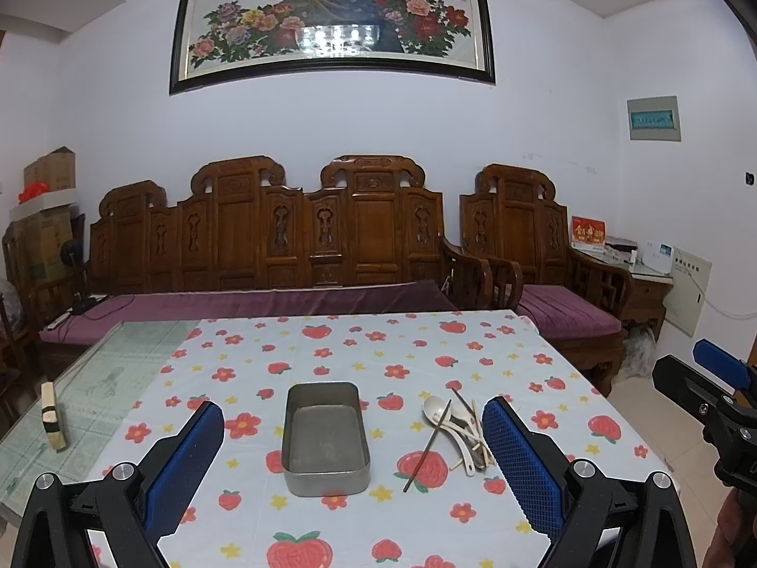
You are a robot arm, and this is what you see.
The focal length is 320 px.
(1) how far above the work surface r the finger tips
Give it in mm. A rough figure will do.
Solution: roughly 311 mm
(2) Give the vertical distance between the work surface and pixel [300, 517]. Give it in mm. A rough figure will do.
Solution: roughly 0 mm
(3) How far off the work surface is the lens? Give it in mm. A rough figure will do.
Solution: roughly 394 mm
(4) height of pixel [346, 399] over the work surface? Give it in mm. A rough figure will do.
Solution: roughly 21 mm
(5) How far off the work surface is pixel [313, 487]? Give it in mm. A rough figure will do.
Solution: roughly 26 mm
